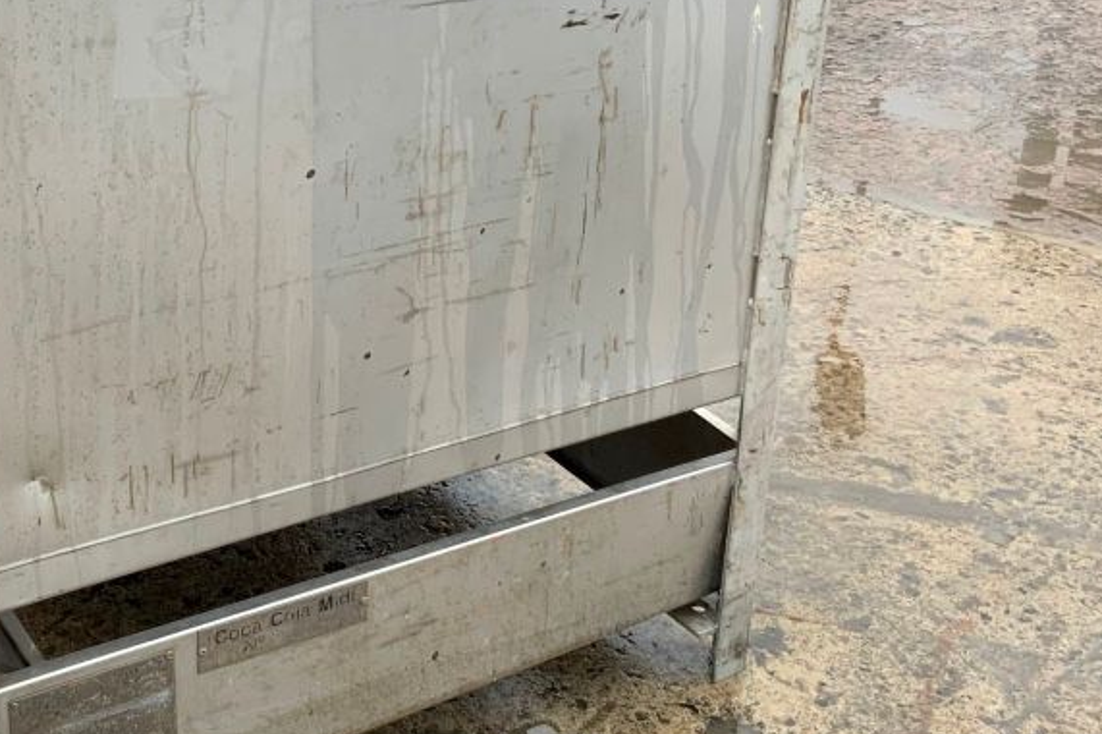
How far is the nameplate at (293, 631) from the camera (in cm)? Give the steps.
Edge pixels: (195, 653), (370, 598)
True span ≈ 18.6 cm
Span in pixels = √((370 - 195)² + (653 - 598)²) = 183 px
Focal length ≈ 1940 px
Depth = focal length · true span / span in pixels = 1940 · 18.6 / 183 = 197.2 cm
